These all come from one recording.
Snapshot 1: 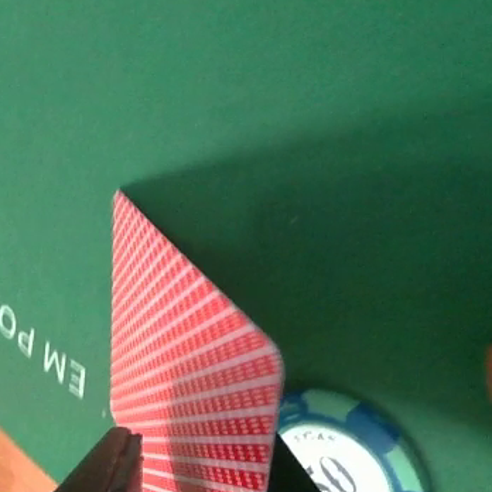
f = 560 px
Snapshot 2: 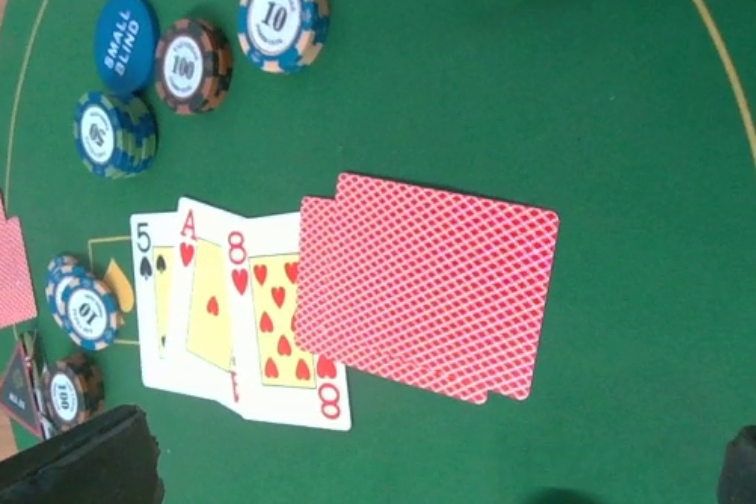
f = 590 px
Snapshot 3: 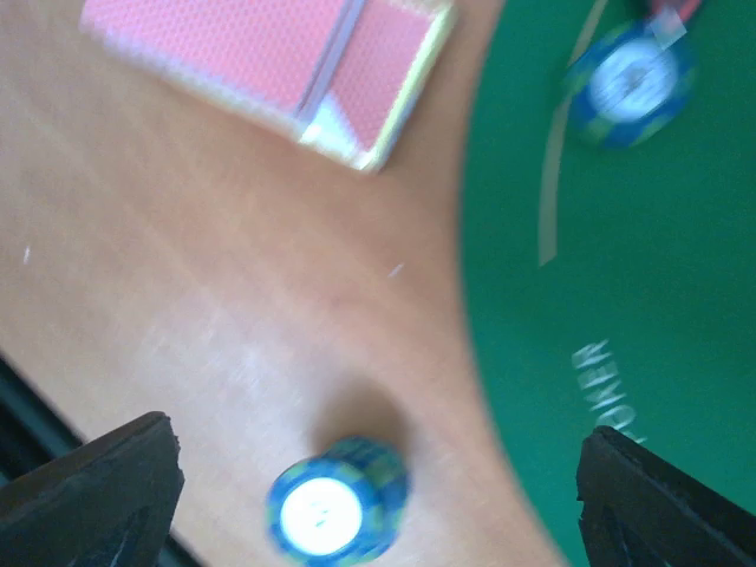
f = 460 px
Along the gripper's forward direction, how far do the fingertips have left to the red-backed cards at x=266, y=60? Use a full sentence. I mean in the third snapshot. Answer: The fingertips would draw even with the red-backed cards at x=266, y=60 after a forward move of 10.7 cm.
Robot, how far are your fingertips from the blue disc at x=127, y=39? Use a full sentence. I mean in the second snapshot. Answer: The Euclidean distance from the gripper fingertips to the blue disc at x=127, y=39 is 27.3 cm.
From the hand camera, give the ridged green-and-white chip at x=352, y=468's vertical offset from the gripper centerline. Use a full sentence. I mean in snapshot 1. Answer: To bring the jaws onto the ridged green-and-white chip at x=352, y=468 vertically in the wrist view, the gripper should travel 1.3 cm down.
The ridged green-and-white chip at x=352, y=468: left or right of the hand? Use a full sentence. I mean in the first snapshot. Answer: Aligning the TCP with the ridged green-and-white chip at x=352, y=468 requires a shift to the right.
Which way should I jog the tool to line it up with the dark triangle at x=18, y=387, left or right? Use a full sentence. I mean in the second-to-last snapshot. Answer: With respect to the fingers, the dark triangle at x=18, y=387 is located on the left.
